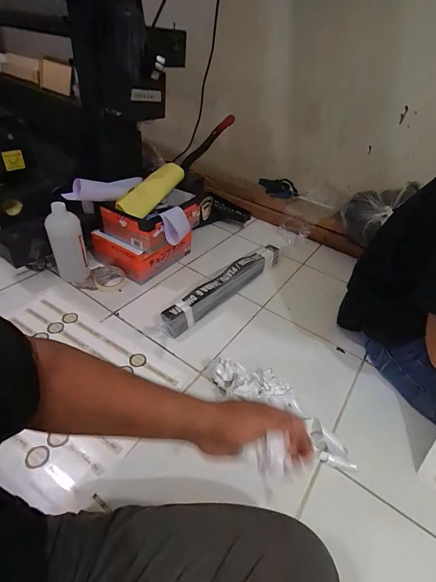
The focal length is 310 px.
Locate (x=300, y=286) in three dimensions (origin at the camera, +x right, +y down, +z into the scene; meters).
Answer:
(0.275, -0.015, 1.017)

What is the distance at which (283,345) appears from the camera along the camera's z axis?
0.798m

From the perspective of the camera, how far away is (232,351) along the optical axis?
0.772 metres

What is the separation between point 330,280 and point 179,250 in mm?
534

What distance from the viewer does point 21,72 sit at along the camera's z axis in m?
2.134

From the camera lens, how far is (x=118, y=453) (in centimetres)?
56.0

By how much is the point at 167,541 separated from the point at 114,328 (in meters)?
0.527

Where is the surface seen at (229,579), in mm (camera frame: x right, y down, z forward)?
(12, 301, 320)

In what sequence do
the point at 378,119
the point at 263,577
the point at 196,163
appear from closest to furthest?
the point at 263,577 → the point at 378,119 → the point at 196,163

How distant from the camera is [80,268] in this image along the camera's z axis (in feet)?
3.001

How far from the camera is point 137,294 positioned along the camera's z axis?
886 millimetres

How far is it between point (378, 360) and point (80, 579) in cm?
69.5

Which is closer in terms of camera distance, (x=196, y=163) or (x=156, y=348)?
(x=156, y=348)

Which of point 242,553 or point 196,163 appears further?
point 196,163

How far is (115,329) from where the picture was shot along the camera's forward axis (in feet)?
2.587

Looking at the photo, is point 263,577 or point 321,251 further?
point 321,251

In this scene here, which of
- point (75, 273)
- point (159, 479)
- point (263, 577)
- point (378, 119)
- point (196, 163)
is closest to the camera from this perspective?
point (263, 577)

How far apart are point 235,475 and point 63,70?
2.719 m

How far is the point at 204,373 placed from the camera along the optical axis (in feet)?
2.332

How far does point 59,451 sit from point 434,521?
67.4 centimetres

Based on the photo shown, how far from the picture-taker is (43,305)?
0.833 meters

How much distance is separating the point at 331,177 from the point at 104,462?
125.6 centimetres

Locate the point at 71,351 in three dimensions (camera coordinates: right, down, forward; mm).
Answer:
(-172, 71, 360)
